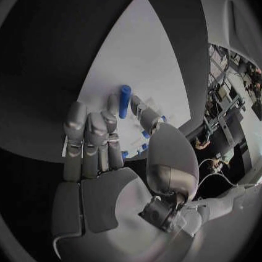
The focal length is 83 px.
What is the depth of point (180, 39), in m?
0.073
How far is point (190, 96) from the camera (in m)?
0.171
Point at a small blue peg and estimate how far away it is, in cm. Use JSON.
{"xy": [124, 102], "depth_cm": 12.2}
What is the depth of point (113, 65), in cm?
9.2
